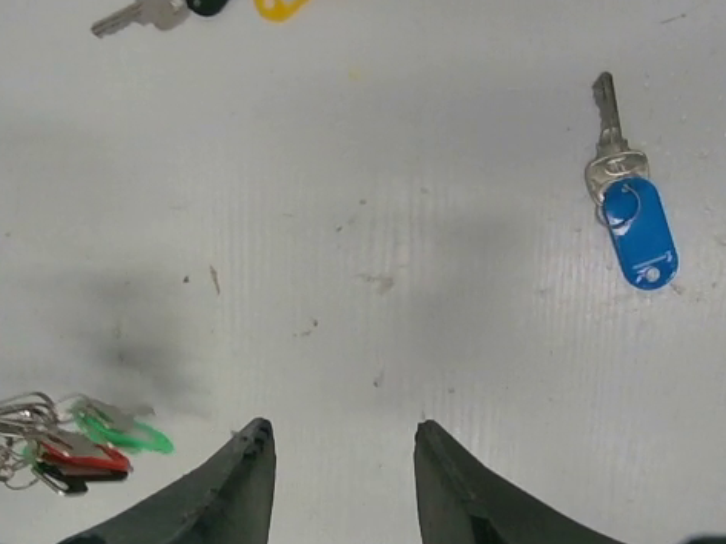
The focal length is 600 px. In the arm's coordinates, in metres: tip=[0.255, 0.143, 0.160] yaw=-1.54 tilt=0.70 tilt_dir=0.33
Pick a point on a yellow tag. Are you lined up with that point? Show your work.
Yellow tag: at (275, 13)
Where the gripper would land if it went straight down: (419, 334)
Offset right in the picture ≈ -0.070 m
Offset up in the picture ≈ 0.145 m
Picture right, in the arm's axes = (cos(yaw), sin(yaw)) = (cos(-1.54), sin(-1.54)) = (0.031, -1.000)
Picture up, in the arm's axes = (-sin(yaw), cos(yaw)) = (1.000, 0.031)
Move = offset right · picture right + offset up · picture up = -0.070 · (0.031, -1.000) + 0.145 · (1.000, 0.031) = (0.143, 0.074) m
Goal = tip + move = (0.255, 0.143) + (0.143, 0.074) = (0.398, 0.217) m
Length of the move = √(0.143² + 0.074²) = 0.161 m
Lined up (within 0.02 m)? 0.161 ≥ 0.02, so no
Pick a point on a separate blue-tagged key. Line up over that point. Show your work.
Separate blue-tagged key: at (630, 205)
Where the gripper would land if it went straight down: (419, 334)
Offset right in the picture ≈ 0.088 m
Offset up in the picture ≈ 0.060 m
Picture right, in the arm's axes = (cos(yaw), sin(yaw)) = (cos(-1.54), sin(-1.54)) = (0.031, -1.000)
Picture up, in the arm's axes = (-sin(yaw), cos(yaw)) = (1.000, 0.031)
Move = offset right · picture right + offset up · picture up = 0.088 · (0.031, -1.000) + 0.060 · (1.000, 0.031) = (0.063, -0.086) m
Goal = tip + move = (0.255, 0.143) + (0.063, -0.086) = (0.318, 0.057) m
Length of the move = √(0.063² + (-0.086)²) = 0.107 m
Lined up before the move (within 0.02 m)? 0.107 ≥ 0.02, so no
